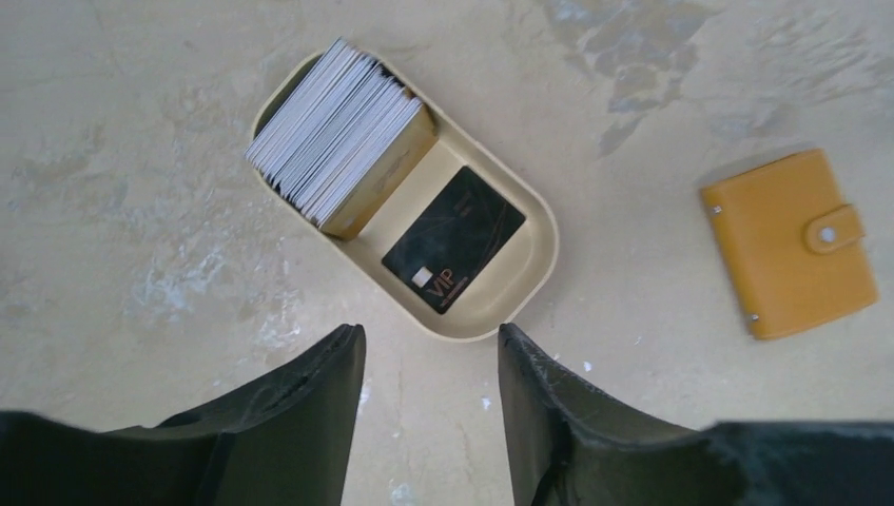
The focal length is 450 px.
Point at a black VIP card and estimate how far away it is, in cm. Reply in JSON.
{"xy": [467, 224], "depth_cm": 29.6}
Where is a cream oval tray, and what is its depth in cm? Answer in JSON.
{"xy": [510, 279], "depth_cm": 30.0}
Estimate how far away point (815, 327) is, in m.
0.295
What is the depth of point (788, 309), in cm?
27.9
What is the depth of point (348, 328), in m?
0.134
